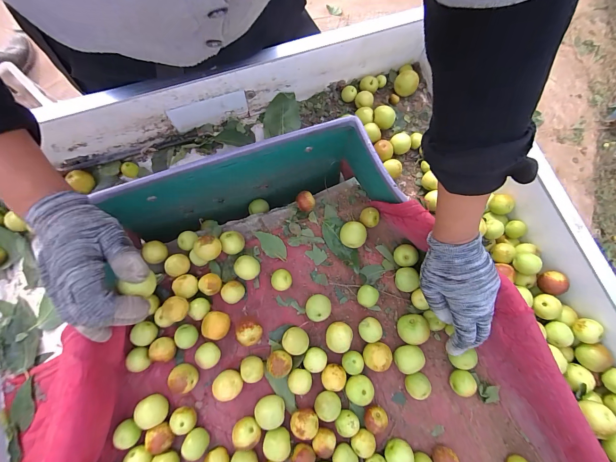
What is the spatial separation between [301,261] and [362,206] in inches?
5.10

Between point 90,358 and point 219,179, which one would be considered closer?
point 90,358

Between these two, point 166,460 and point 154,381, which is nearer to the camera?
point 166,460

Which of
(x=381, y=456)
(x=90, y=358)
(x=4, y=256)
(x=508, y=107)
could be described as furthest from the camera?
(x=4, y=256)

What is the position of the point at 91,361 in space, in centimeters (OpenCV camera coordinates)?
(-24.0, 14.5, 31.7)

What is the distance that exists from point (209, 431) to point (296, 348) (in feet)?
0.508

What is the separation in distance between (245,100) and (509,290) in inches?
17.92

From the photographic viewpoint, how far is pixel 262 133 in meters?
0.492

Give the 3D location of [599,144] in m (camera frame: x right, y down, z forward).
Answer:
(1.356, -0.401, 1.330)

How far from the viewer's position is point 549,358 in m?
0.327

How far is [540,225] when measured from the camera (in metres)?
0.385

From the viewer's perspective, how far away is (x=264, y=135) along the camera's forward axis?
0.488 m

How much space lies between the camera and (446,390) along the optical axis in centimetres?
39.3

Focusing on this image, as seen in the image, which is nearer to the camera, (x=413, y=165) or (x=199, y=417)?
(x=199, y=417)

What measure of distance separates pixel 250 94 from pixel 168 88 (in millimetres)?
119

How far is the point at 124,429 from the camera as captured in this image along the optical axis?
0.342m

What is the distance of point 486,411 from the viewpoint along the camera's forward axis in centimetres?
38.6

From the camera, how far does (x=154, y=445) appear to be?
1.123 feet

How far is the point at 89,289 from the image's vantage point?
0.240 m

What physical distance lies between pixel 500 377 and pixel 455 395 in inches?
2.50

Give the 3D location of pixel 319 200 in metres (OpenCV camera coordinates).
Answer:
(0.018, -0.050, 0.464)

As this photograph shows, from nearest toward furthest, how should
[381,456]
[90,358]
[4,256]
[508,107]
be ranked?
[508,107], [90,358], [381,456], [4,256]

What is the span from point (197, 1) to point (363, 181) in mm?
320
